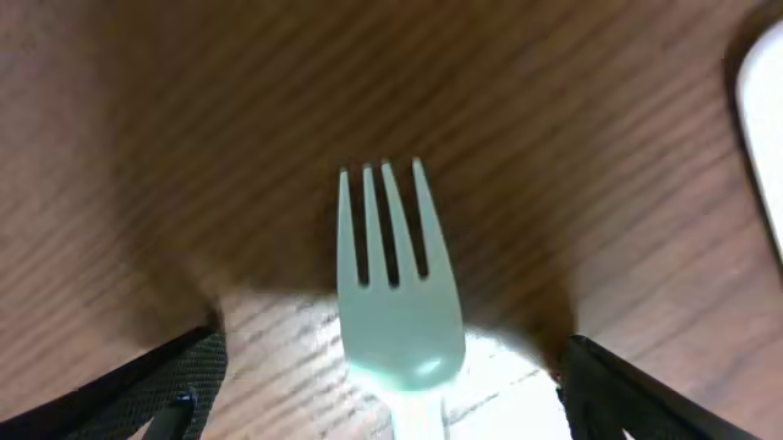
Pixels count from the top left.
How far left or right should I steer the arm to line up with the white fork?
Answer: right by 0.3 cm
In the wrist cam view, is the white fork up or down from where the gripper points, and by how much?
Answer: up by 1.7 cm
